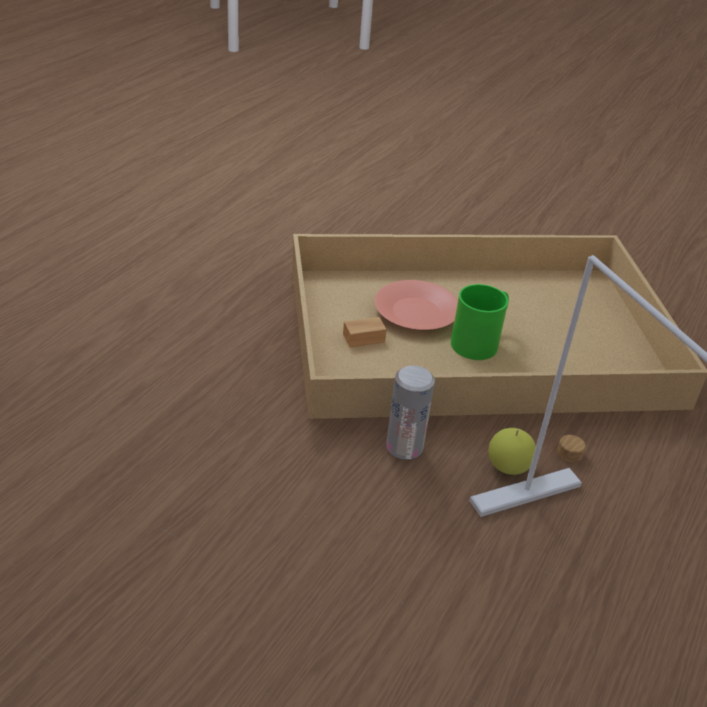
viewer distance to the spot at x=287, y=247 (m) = 1.66
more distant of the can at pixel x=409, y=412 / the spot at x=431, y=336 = spot at x=431, y=336
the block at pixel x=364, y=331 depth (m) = 1.42
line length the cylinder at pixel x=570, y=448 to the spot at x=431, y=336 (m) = 0.33
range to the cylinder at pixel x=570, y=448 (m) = 1.25
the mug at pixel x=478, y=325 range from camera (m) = 1.39
